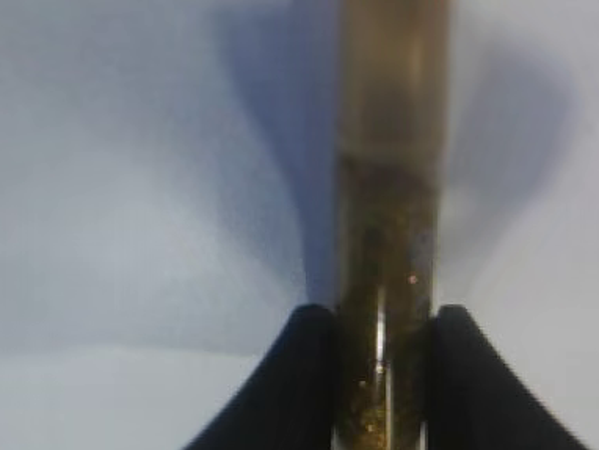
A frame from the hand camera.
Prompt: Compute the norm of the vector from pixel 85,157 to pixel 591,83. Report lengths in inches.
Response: 2.9 in

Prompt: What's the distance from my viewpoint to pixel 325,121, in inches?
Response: 4.3 in

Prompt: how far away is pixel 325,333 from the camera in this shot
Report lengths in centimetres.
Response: 10.9 cm

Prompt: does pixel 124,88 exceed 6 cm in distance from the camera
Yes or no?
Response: Yes

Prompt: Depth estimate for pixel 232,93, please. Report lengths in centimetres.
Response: 10.7 cm

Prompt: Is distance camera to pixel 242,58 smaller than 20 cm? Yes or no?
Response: Yes

